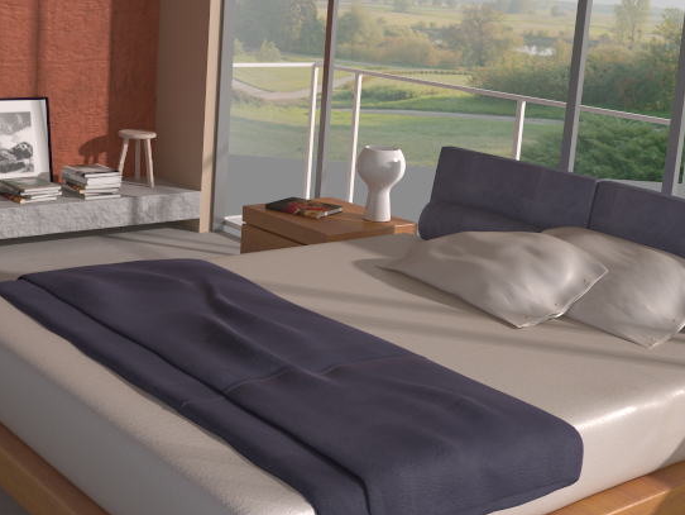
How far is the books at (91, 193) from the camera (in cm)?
689.1
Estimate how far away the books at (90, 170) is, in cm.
686.9
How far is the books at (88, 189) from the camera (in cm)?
686.6
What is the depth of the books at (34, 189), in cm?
666.0
